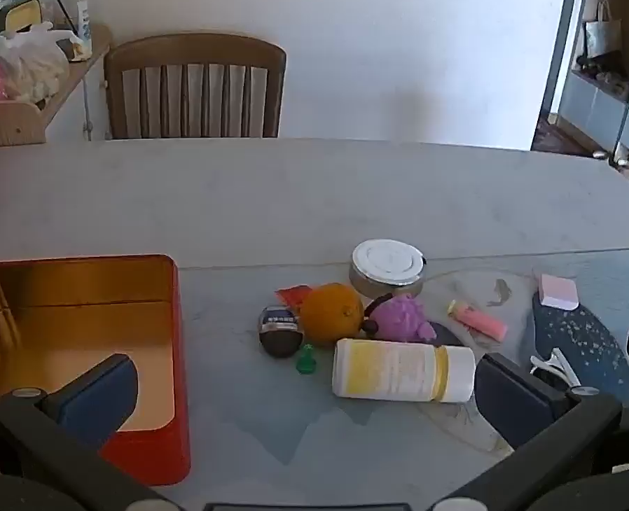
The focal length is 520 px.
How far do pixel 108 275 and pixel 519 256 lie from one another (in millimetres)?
449

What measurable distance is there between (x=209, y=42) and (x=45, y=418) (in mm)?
1265

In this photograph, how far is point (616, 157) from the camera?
2.623 meters

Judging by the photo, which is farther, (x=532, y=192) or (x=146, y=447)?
(x=532, y=192)

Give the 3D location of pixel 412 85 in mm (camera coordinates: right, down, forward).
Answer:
(285, -489, 1437)

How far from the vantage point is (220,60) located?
48.36 inches

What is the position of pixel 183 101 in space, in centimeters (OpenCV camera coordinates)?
(-34.0, -40.0, 129.3)

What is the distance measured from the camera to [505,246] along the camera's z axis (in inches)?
23.75

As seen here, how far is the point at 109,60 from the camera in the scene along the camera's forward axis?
3.754 feet

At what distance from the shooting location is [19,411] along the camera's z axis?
0.275 feet

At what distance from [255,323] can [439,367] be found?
171mm

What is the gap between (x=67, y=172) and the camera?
0.658m

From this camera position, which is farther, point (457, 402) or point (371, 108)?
point (371, 108)

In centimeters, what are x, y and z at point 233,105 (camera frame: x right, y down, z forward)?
(-21.0, -38.9, 131.3)

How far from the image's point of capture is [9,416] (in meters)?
0.081

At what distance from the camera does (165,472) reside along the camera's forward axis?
0.317m

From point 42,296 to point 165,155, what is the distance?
33.9 centimetres

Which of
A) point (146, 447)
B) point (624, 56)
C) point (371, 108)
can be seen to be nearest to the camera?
point (146, 447)

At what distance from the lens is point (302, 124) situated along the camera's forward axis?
1.454m

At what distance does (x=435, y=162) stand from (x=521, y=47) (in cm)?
92.7

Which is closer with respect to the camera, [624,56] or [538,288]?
[538,288]

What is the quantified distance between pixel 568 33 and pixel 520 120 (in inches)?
72.80

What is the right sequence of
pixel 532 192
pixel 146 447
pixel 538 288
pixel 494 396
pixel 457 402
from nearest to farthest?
pixel 494 396, pixel 146 447, pixel 457 402, pixel 538 288, pixel 532 192
